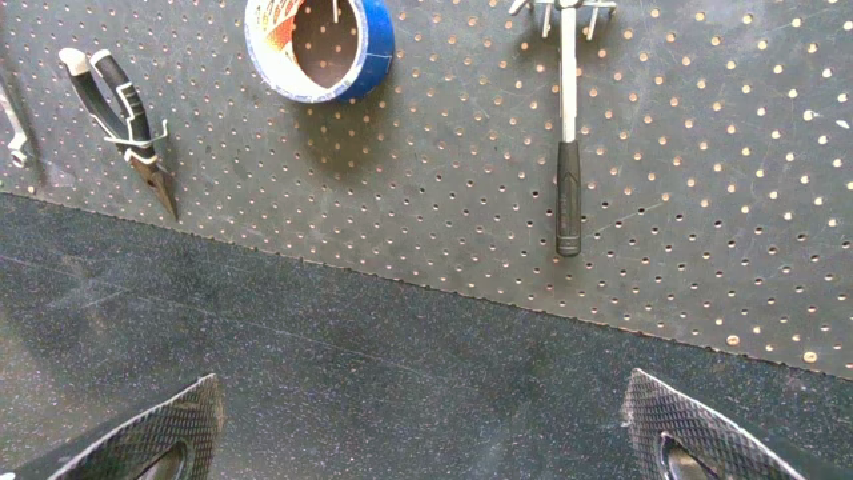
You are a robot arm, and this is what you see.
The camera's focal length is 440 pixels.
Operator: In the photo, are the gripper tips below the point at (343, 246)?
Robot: Yes.
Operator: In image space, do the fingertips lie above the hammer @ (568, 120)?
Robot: No.
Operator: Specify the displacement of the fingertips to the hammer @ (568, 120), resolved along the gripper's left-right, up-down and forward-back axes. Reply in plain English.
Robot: Approximately 9.5 cm right, 0.6 cm up and 23.6 cm forward.
